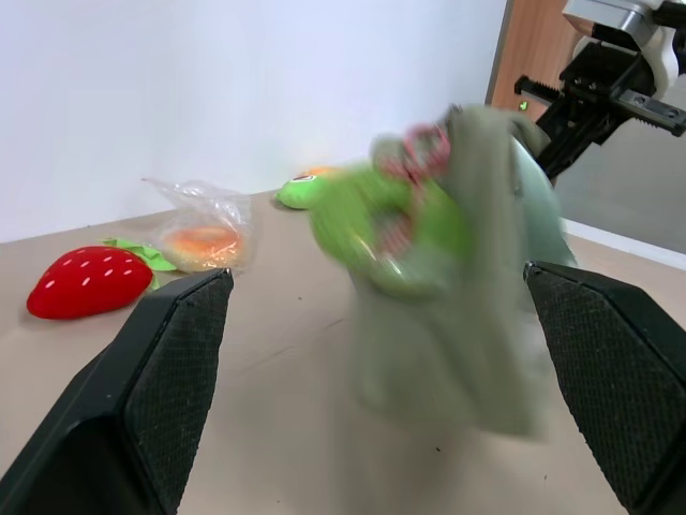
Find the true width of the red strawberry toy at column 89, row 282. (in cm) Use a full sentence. Edge to edge, the red strawberry toy at column 89, row 282 spans 7.0 cm.
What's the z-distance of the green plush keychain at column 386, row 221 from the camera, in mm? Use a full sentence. From where the picture was taken, the green plush keychain at column 386, row 221 is about 192 mm away.
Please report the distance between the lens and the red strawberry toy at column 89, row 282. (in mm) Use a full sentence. Along the camera's viewing axis, the red strawberry toy at column 89, row 282 is 402 mm out.
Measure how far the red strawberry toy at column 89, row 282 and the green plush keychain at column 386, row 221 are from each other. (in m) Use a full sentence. Going straight from the red strawberry toy at column 89, row 282 to the green plush keychain at column 386, row 221 covers 0.341 m.
